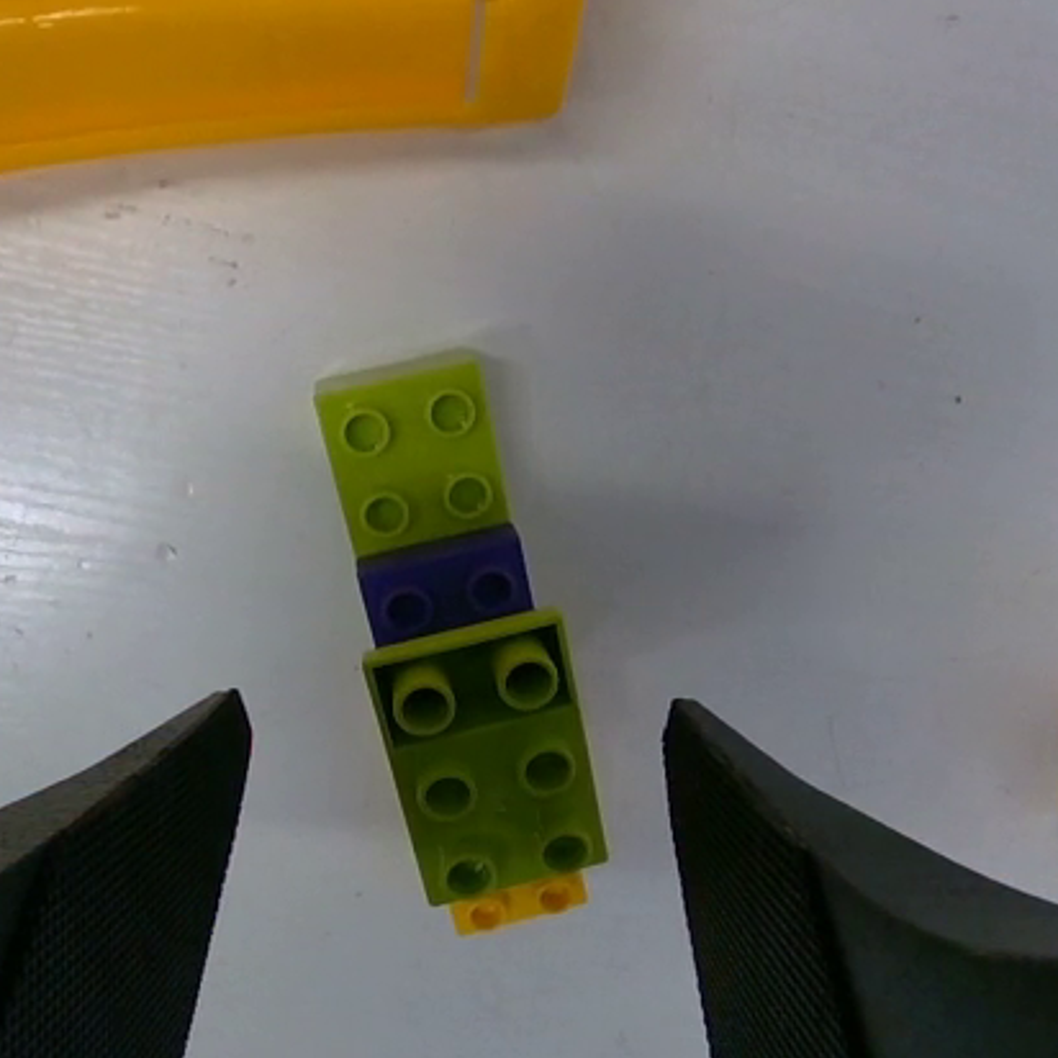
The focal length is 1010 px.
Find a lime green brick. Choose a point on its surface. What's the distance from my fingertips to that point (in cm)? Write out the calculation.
Where the fingertips would meet: at (452, 711), depth ≈ 14.9 cm
Lime green brick: at (407, 430), depth ≈ 18.6 cm
Ahead = object depth − fingertip depth = 18.6 − 14.9 = 3.7 cm
Right of the fingertips ≈ -1.0 cm
Down from the fingertips ≈ -4.8 cm
Straight-line distance = √(ahead² + right² + down²) = √(3.7² + (-1.0)² + (-4.8)²) = 6.1 cm
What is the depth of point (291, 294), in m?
0.194
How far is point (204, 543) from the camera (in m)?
0.208
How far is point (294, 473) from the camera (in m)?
0.206
